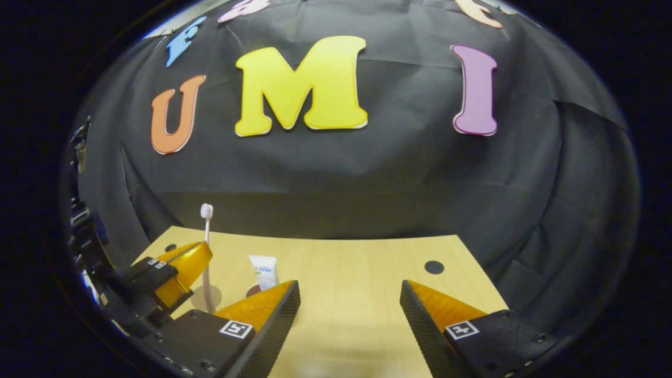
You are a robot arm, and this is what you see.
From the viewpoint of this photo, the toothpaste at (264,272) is 28 centimetres away.
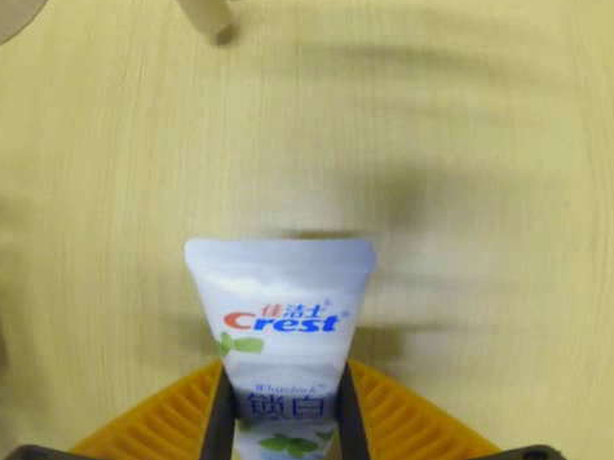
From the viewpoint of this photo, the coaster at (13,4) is 23 centimetres away.
